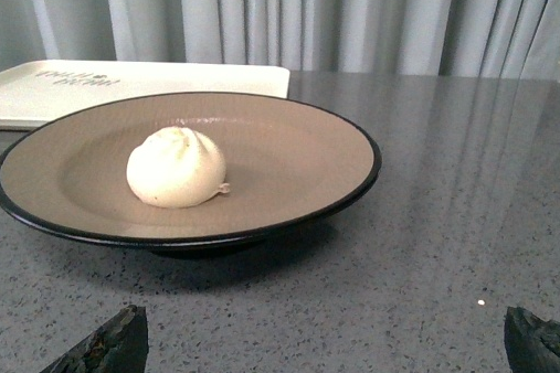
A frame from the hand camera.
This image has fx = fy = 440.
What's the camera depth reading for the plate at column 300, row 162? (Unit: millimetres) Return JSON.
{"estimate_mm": 298}

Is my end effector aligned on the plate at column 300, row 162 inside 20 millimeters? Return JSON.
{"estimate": false}

